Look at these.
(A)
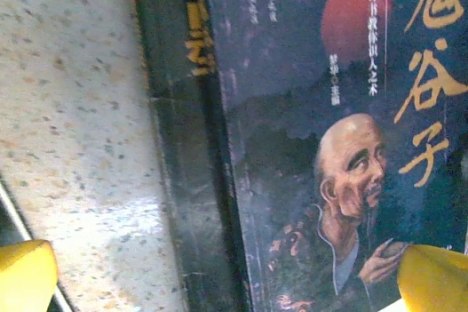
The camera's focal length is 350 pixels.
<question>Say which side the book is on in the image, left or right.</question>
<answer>Right.</answer>
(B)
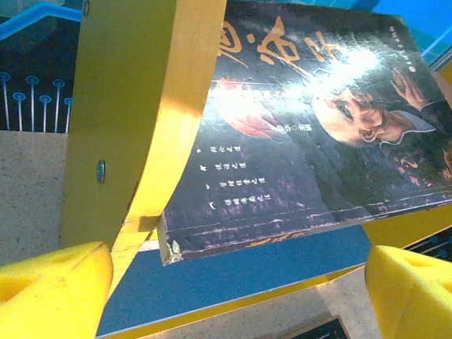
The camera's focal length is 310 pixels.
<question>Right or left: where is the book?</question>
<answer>Right.</answer>
